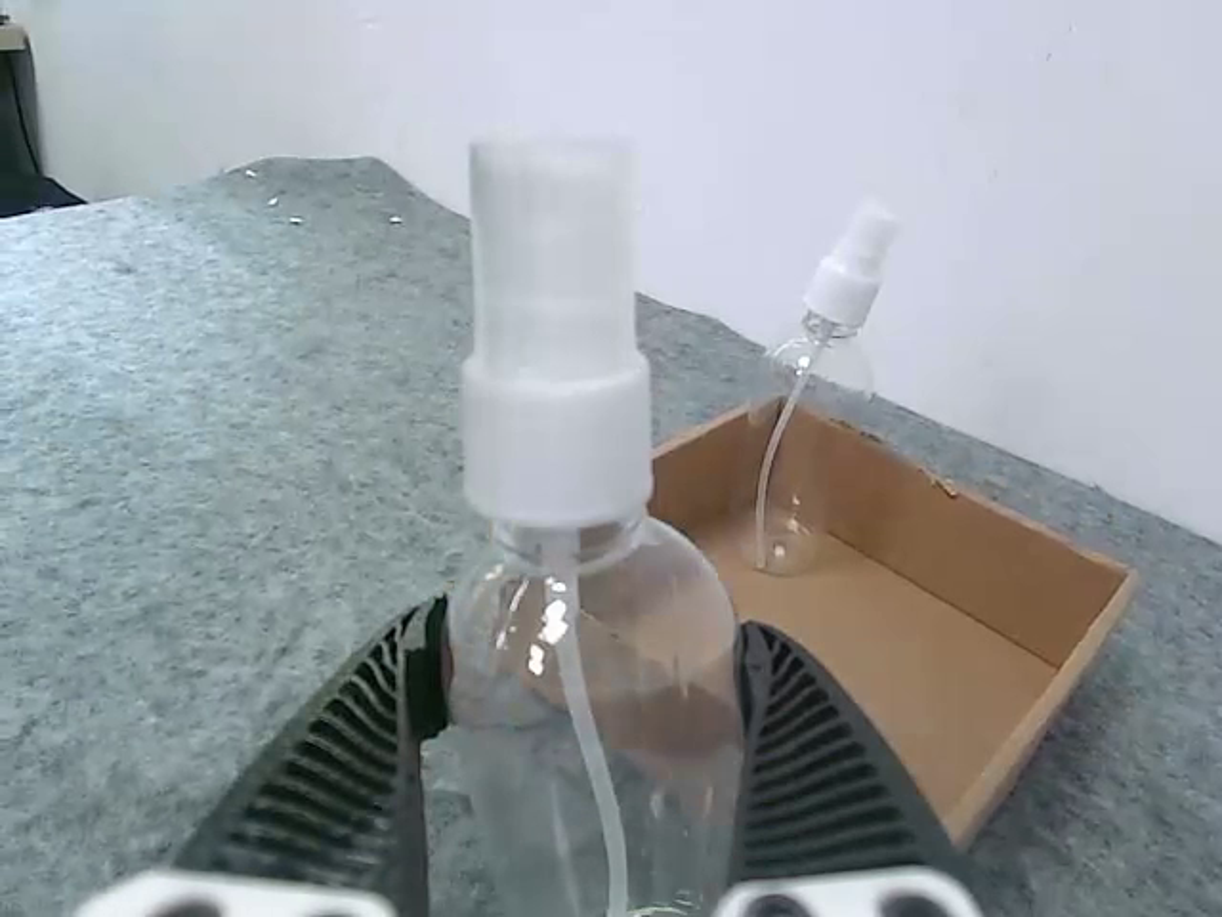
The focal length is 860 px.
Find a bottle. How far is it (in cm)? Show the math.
Position in the image: (816, 371)
Opposite edges: (761, 367), (866, 403)
Size in the image = sqrt((866 - 761)^2 + (403 - 367)^2) = 111 px
Physical size ≈ 4.4 cm
Depth = focal length * physical size / size in the image = 860 * 4.4 / 111 = 34.1 cm
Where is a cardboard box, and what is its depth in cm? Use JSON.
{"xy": [951, 612], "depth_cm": 33.0}
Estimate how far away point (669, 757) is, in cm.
11.2
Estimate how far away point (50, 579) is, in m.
0.28
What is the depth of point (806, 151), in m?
0.50
